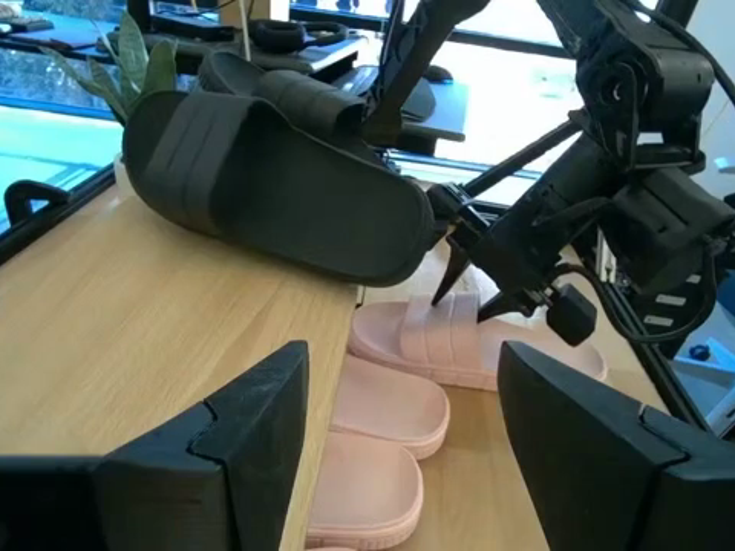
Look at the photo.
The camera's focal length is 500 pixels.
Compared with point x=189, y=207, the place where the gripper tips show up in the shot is lower.
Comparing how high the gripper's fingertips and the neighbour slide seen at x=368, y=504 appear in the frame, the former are higher.
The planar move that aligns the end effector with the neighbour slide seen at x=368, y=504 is 0.001 m left and 0.204 m down.
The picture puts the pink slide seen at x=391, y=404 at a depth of 0.422 m.
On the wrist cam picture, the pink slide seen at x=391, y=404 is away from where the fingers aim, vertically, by 0.187 m down.
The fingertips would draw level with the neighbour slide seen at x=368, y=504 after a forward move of 0.170 m.
